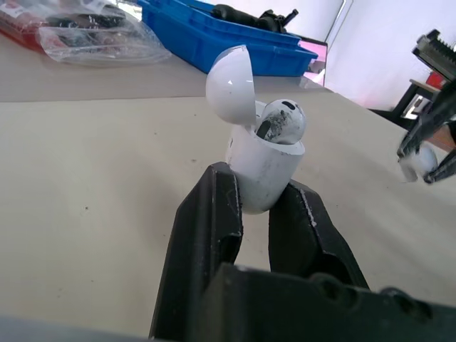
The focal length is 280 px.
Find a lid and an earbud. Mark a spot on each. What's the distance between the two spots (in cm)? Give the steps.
Lid: at (230, 89), depth ≈ 7.1 cm
Earbud: at (282, 122), depth ≈ 7.3 cm
Difference in the image plane ≈ 1.6 cm
Depth difference = 7.3 - 7.1 = 0.2 cm
Total distance = sqrt(difference in the image plane^2 + depth difference^2) = sqrt(1.6^2 + 0.2^2) = 1.6 cm
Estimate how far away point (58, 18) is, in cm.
33.5
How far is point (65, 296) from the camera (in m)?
0.129
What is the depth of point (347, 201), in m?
0.267
